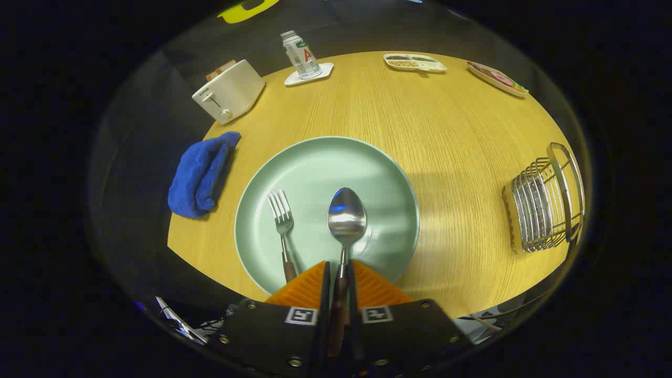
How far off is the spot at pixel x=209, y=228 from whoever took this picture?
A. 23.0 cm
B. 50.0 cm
A.

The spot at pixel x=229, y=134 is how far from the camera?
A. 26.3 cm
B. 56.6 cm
A.

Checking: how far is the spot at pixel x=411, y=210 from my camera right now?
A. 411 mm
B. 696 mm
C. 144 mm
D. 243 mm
C.

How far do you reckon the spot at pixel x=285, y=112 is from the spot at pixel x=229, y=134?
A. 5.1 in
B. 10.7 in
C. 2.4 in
A.

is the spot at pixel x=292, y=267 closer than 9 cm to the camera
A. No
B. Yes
A.

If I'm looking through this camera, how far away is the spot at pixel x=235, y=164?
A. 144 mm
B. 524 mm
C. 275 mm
C.

